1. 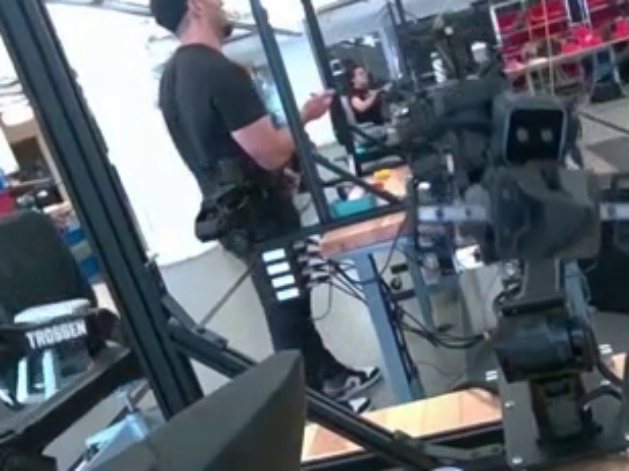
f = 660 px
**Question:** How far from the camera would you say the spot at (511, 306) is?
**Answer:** Approx. 58 cm.

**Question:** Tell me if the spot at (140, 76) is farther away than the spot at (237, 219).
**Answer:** Yes.

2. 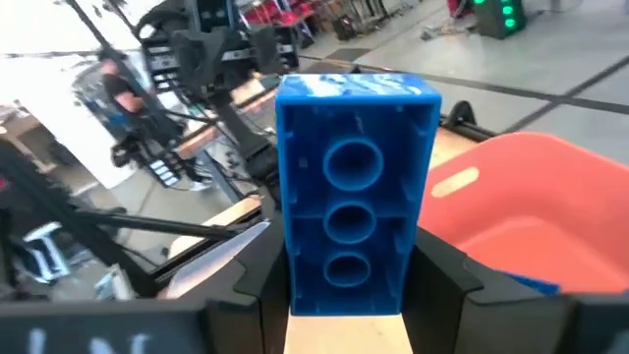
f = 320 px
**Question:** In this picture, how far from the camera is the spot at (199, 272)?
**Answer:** Approx. 58 cm.

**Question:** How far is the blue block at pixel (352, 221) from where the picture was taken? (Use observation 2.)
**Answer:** Approx. 8 cm.

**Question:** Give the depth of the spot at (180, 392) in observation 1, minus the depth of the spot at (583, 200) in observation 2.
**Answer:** 34 cm.

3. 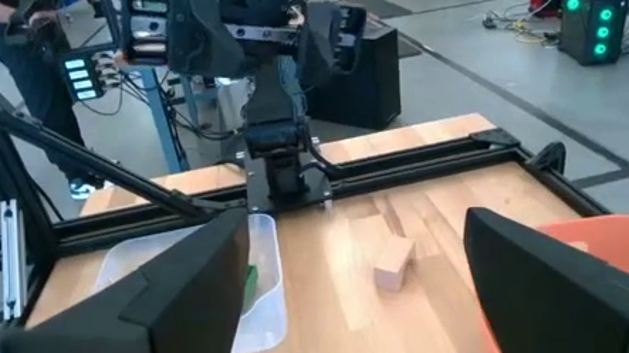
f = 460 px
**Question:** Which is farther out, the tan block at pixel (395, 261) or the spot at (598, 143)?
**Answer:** The spot at (598, 143).

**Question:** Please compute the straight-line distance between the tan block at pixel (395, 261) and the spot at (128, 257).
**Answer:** Approx. 32 cm.

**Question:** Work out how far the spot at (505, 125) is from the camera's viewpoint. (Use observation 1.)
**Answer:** Approx. 47 cm.

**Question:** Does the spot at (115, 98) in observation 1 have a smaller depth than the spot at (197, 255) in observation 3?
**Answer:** No.

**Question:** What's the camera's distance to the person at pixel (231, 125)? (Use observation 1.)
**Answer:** Approx. 195 cm.

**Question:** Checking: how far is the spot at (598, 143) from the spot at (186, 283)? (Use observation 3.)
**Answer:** Approx. 262 cm.

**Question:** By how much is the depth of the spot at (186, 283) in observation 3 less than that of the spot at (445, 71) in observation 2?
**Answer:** 290 cm.

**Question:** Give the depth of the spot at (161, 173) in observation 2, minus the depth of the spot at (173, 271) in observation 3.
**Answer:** 177 cm.

